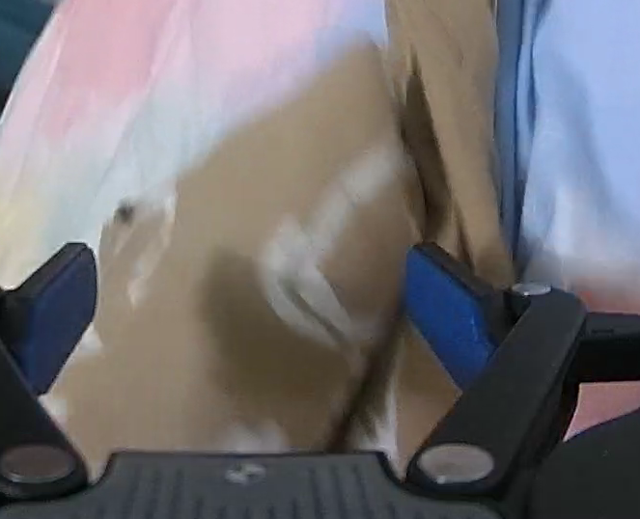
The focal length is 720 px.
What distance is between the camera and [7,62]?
5.429 feet

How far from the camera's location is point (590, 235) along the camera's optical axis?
18.7 cm

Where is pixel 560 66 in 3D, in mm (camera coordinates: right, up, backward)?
(74, 55, -204)

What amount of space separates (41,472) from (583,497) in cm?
4.8

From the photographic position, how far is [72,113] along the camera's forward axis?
20.81 inches

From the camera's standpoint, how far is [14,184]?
0.582 m

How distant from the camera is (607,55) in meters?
0.193

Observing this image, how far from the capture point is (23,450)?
63mm

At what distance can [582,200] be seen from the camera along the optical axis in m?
0.190

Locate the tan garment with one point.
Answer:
(286, 223)

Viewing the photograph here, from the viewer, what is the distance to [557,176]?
197mm

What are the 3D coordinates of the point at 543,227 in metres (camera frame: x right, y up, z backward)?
(0.063, 0.007, -0.196)
